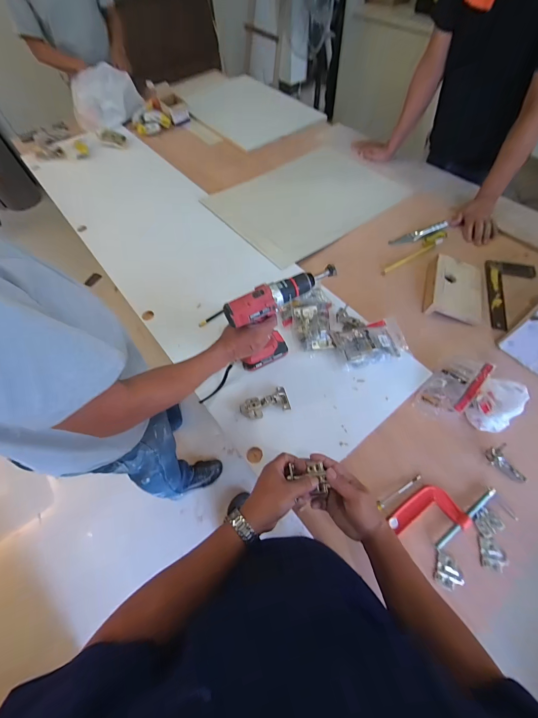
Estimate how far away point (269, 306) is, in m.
0.624
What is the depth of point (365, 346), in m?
0.716
